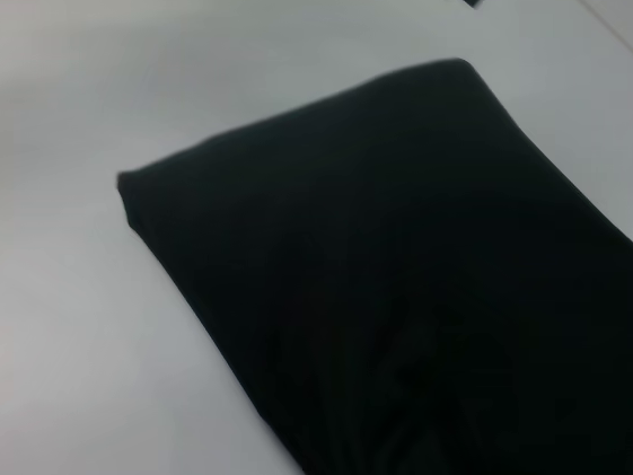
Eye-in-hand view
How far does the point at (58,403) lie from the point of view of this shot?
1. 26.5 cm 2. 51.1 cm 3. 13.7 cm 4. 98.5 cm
1

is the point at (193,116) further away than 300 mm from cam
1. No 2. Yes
2

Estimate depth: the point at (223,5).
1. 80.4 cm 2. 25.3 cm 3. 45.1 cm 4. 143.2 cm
3

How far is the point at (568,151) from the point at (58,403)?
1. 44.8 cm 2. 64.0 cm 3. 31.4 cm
3

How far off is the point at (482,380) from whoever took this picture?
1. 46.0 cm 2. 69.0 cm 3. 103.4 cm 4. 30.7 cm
4

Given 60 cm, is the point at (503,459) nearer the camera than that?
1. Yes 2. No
1

